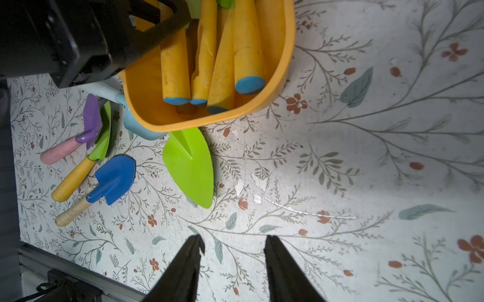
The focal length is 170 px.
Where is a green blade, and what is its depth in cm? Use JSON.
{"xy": [98, 154], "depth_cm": 29.5}
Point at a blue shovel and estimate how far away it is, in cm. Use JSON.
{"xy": [115, 175], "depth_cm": 28.3}
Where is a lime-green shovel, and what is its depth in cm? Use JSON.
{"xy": [187, 158], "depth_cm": 22.6}
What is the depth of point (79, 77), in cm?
11.0
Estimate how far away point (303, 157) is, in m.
0.168
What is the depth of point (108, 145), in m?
0.298
